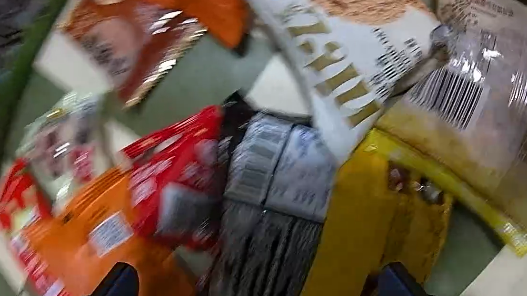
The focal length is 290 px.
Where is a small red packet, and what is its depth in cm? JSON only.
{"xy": [173, 179], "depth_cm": 11.9}
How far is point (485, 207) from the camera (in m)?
0.089
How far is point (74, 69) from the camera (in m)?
0.146
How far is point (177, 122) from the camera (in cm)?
13.8
